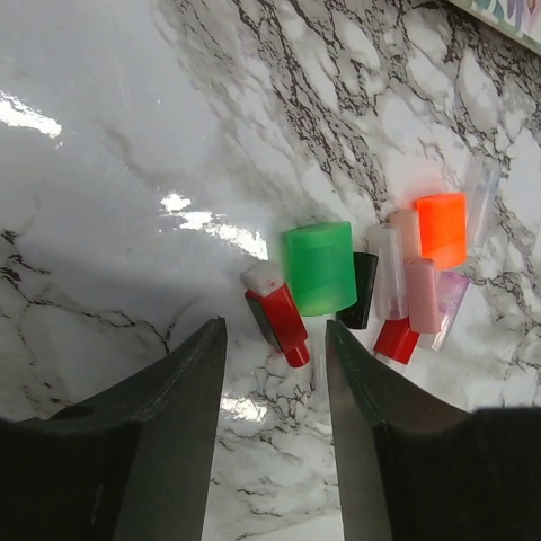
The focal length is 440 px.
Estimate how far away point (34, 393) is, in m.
0.12
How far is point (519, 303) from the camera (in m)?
0.26
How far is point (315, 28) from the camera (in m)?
0.15
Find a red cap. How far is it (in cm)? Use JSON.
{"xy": [396, 343], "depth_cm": 19.1}
